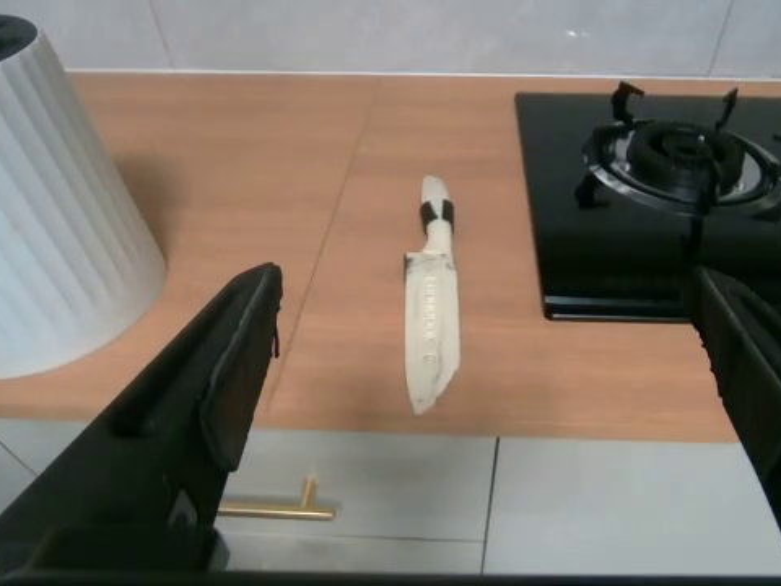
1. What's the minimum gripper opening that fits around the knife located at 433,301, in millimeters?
40 mm.
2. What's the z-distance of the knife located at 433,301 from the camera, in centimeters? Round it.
42 cm.
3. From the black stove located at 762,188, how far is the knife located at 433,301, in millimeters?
383 mm.
